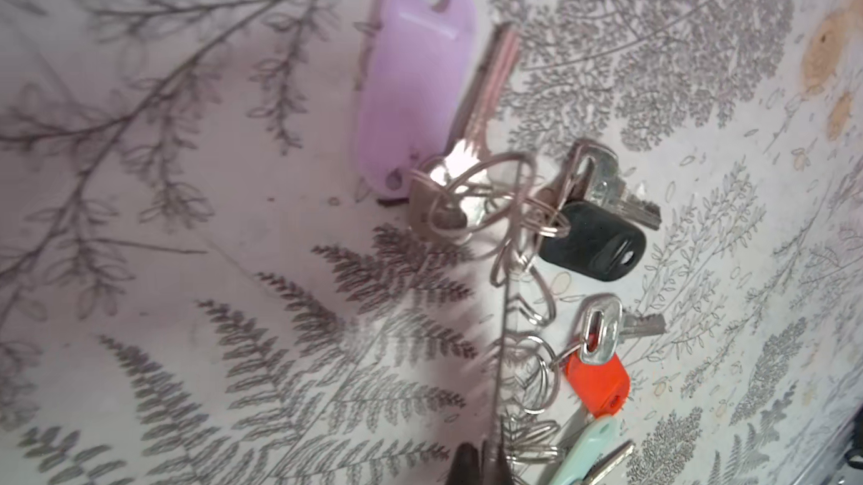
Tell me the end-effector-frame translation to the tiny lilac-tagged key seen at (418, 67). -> 1.3 centimeters to the left / 7.5 centimeters up / 4.1 centimeters forward
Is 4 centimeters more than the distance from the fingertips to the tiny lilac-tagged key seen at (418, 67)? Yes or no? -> no
